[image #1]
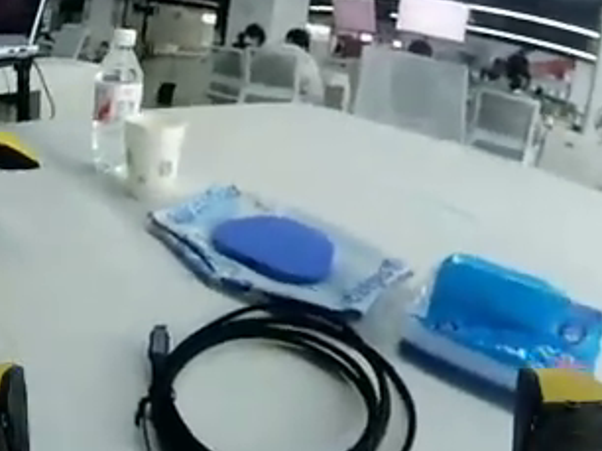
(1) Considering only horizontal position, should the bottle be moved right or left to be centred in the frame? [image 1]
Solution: right
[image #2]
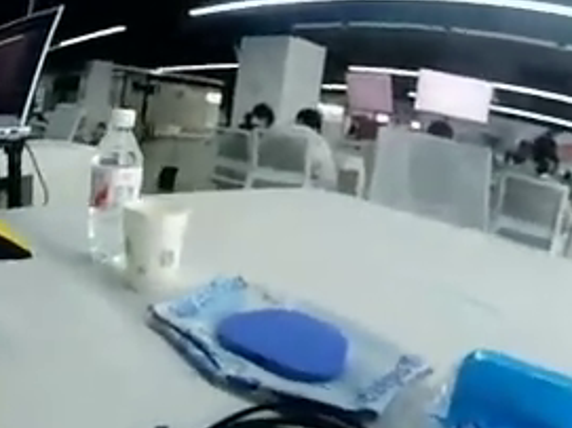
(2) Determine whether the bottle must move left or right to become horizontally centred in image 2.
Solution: right
